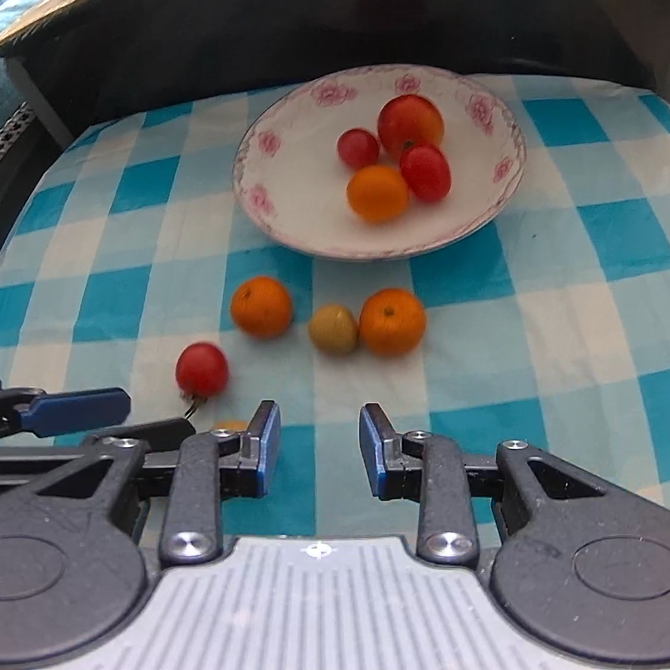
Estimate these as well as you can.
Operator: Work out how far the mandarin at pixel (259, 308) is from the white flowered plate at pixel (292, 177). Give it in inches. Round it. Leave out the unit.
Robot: 4
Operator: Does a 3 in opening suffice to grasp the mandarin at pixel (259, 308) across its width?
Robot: yes
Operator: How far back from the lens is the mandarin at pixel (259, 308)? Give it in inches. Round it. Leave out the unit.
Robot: 9
